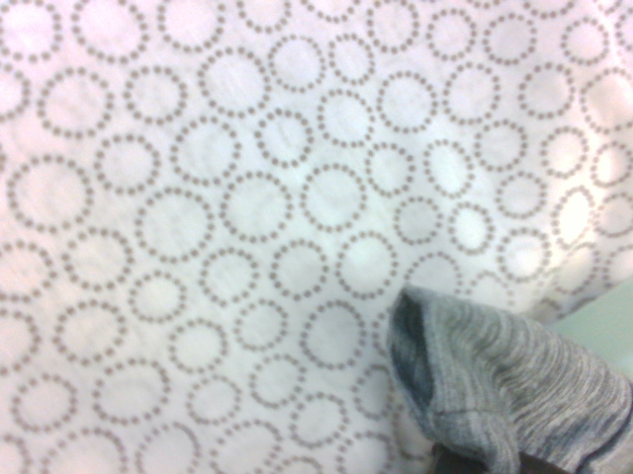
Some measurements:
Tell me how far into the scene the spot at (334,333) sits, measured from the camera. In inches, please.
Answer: 13.6in
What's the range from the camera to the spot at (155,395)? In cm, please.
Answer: 32.7cm
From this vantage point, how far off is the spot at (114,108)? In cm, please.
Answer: 31.4cm
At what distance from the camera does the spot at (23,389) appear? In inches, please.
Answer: 12.4in
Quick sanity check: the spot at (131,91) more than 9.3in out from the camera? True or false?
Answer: true
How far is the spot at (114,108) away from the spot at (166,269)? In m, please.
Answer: 0.089m
